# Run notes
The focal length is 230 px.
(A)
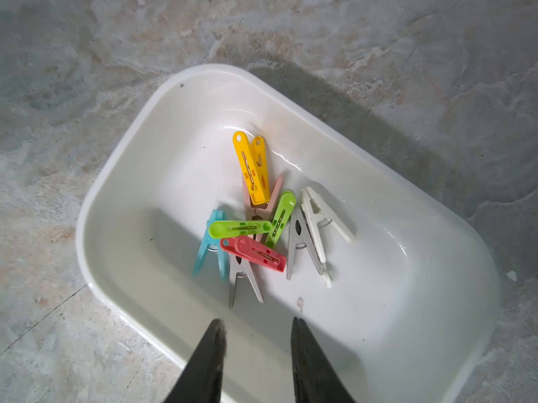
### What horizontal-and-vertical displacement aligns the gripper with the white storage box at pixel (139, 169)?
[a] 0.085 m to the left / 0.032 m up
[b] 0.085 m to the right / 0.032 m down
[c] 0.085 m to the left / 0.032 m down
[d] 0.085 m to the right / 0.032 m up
[a]

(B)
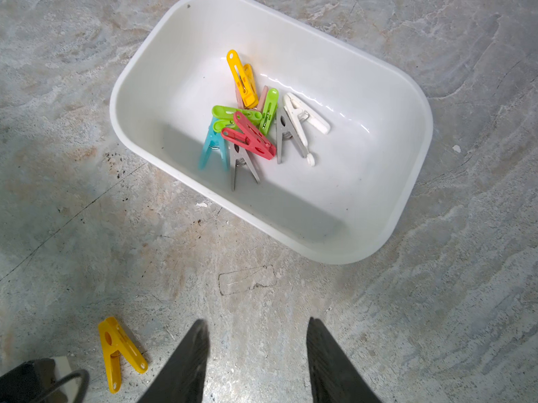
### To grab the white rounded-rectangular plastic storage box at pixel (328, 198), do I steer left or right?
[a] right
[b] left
[a]

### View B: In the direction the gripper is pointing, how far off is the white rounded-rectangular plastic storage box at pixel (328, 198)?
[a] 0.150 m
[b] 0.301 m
[a]

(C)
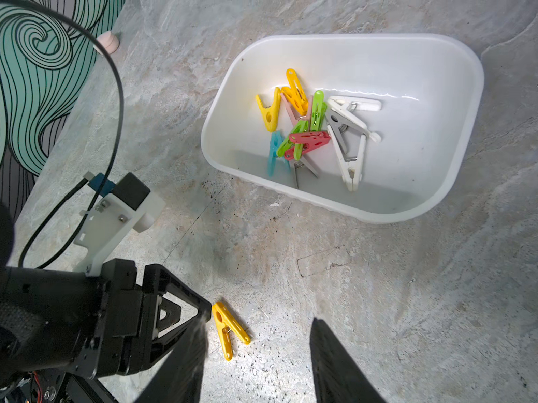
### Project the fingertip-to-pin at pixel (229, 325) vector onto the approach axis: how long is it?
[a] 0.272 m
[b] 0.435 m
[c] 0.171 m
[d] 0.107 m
[d]

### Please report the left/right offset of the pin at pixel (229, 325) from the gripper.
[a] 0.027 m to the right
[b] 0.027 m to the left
[b]

